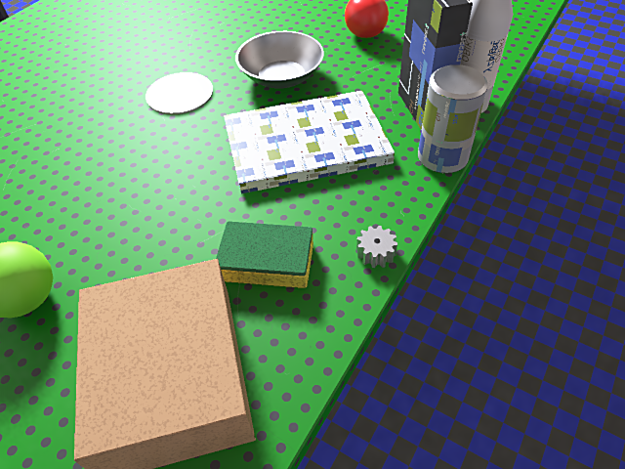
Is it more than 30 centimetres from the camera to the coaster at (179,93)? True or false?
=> true
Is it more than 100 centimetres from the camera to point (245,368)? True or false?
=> false
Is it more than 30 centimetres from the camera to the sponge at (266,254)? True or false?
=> true
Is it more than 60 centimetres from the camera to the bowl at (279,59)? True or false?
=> true
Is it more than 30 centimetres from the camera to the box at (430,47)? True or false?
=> true
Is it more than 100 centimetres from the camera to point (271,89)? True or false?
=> false
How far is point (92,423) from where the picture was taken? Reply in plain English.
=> Close to 41.8 centimetres.
